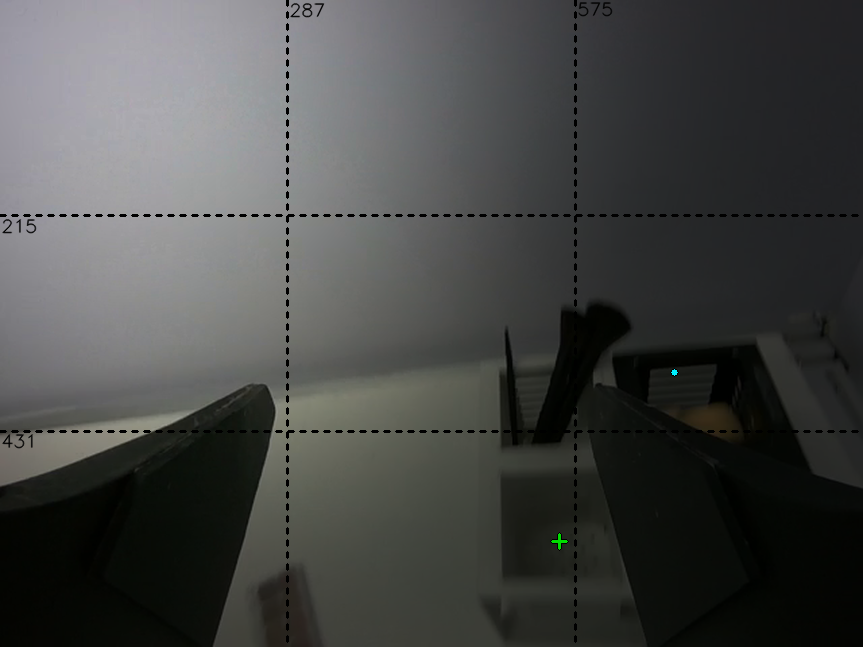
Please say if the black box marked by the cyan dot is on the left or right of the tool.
right
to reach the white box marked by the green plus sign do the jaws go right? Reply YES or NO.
YES
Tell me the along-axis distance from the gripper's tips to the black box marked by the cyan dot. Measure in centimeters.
16.2
